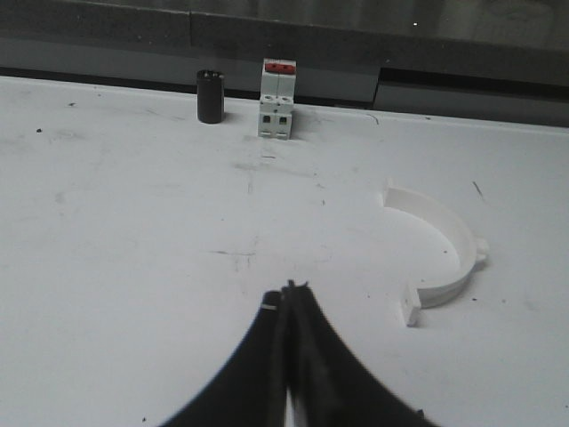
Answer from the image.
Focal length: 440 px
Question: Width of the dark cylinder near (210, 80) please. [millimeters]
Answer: 28 millimeters

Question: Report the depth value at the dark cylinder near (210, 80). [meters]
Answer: 0.467 meters

